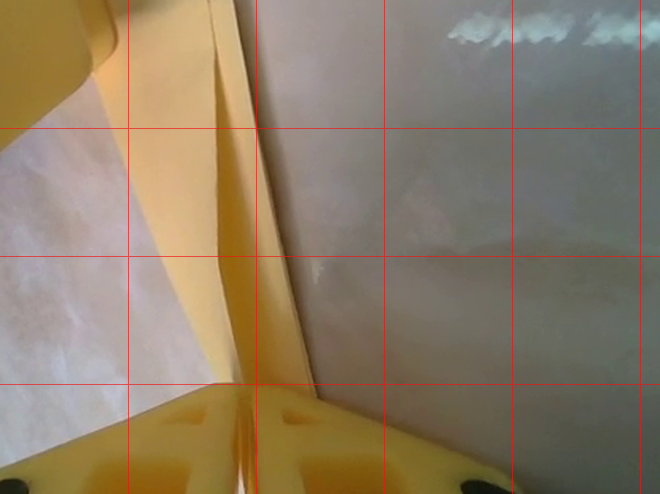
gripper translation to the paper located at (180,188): 0.011 metres to the left; 0.028 metres up; 0.019 metres forward
